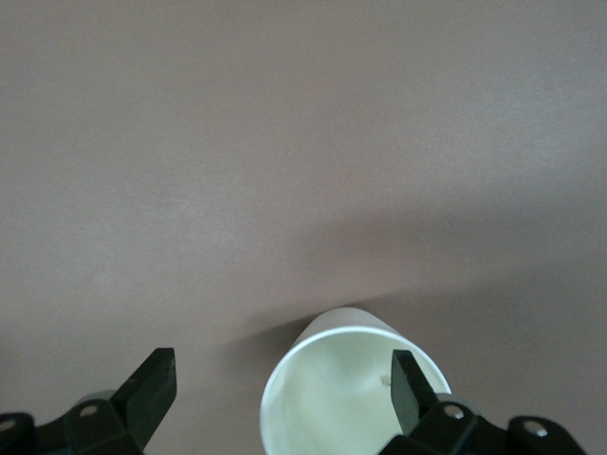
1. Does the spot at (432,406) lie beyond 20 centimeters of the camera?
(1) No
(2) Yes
1
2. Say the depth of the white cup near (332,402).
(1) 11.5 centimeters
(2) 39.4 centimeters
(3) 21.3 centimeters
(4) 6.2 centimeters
3
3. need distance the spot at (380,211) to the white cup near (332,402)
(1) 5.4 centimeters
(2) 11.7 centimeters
2
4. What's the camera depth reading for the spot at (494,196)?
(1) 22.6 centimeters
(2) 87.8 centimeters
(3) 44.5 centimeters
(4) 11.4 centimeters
1
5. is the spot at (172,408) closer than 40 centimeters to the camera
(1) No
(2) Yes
2
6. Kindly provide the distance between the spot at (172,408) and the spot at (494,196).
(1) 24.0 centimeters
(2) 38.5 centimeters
1
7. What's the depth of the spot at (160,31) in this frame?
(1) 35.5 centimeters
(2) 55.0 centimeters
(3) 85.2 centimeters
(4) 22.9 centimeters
4
